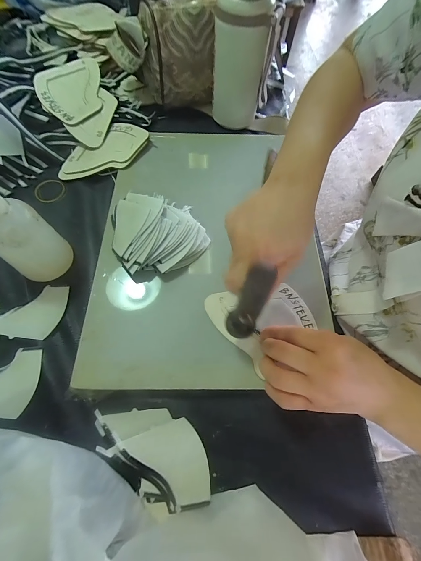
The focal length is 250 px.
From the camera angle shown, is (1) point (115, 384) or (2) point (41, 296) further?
(2) point (41, 296)

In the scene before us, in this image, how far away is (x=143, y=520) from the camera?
21.4 centimetres

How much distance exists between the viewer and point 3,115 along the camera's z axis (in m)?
0.348

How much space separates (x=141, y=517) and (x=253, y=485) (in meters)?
0.103

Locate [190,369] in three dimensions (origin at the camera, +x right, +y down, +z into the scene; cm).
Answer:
(-2.1, 9.7, 27.0)

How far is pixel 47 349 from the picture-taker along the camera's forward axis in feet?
0.928

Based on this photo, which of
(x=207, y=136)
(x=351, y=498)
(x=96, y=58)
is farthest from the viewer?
(x=96, y=58)

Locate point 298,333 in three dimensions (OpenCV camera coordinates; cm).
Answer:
(8.3, 4.9, 23.1)

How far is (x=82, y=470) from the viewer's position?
0.695ft

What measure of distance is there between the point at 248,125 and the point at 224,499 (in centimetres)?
55.0

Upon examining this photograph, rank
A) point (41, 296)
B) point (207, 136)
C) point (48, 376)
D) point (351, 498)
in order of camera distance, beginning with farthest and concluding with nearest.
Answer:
point (207, 136) > point (41, 296) > point (48, 376) > point (351, 498)

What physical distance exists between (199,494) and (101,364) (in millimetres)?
155

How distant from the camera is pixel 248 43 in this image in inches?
14.03

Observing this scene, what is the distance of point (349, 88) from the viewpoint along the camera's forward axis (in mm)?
261

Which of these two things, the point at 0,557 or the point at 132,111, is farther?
the point at 132,111

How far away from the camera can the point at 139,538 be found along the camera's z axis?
0.624 ft

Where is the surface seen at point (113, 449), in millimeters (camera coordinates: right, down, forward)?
(-93, 163, 237)

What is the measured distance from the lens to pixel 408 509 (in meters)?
0.799

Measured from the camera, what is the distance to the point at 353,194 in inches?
55.85

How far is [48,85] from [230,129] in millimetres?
315

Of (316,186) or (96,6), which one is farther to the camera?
(96,6)

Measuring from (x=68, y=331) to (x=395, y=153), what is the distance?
0.382 metres

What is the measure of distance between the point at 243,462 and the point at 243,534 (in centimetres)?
5.9
